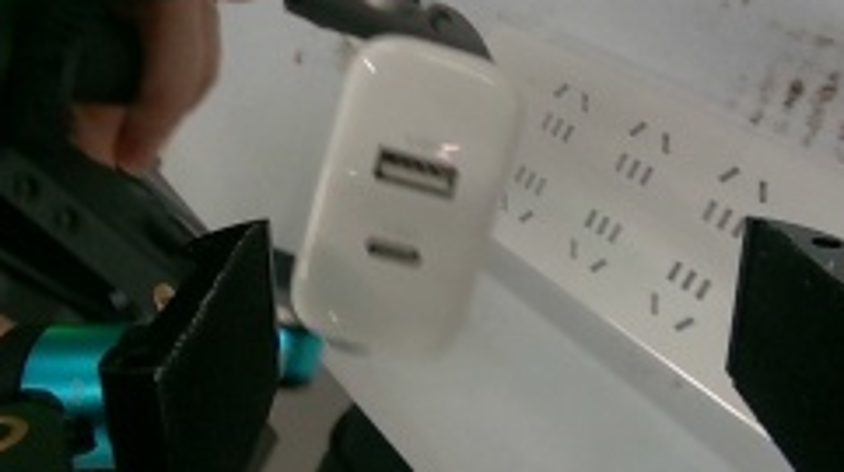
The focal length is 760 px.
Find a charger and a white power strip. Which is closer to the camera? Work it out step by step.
Charger: at (369, 288), depth: about 14.4 cm
White power strip: at (642, 176), depth: about 29.1 cm
Compare the depths: 14.4 < 29.1
Closer to the camera: charger
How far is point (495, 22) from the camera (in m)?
0.390
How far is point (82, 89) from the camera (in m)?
0.176
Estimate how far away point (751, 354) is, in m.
0.112
